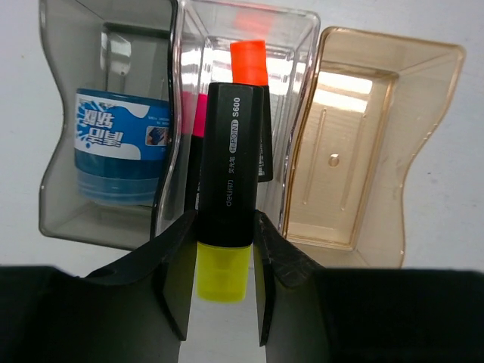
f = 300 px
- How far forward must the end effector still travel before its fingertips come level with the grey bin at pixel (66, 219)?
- 3.1 cm
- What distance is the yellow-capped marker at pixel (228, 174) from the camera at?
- 13.7 cm
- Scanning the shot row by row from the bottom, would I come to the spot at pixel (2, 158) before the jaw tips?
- Nope
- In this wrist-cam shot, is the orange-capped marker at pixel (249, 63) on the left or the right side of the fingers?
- Right
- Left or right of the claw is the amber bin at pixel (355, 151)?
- Right
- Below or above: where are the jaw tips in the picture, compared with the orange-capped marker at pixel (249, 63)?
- Below
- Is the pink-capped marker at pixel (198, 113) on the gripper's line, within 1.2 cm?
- Nope
